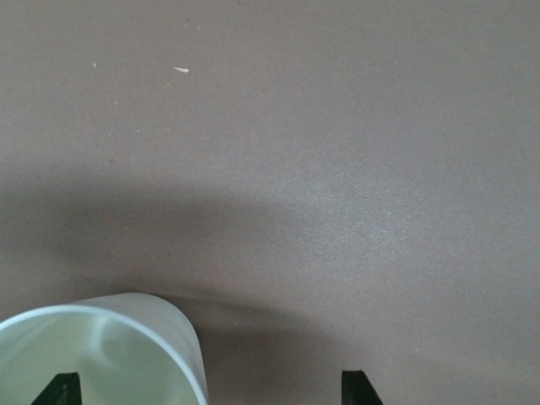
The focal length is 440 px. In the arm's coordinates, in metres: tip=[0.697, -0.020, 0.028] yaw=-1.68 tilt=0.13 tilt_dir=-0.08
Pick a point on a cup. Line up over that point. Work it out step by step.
Cup: at (100, 398)
Where the gripper would land: (210, 377)
Offset right in the picture ≈ -0.051 m
Offset up in the picture ≈ -0.020 m
Picture right, in the arm's axes = (cos(yaw), sin(yaw)) = (cos(-1.68), sin(-1.68)) = (-0.109, -0.994)
Picture up, in the arm's axes = (-sin(yaw), cos(yaw)) = (0.994, -0.109)
Move = offset right × picture right + offset up × picture up = -0.051 × (-0.109, -0.994) + (-0.020) × (0.994, -0.109) = (-0.014, 0.053) m
Goal = tip + move = (0.697, -0.020) + (-0.014, 0.053) = (0.683, 0.033) m
Distance to move = √((-0.014)² + 0.053²) = 0.055 m
Lined up already (within 0.02 m)? 0.055 ≥ 0.02, so no
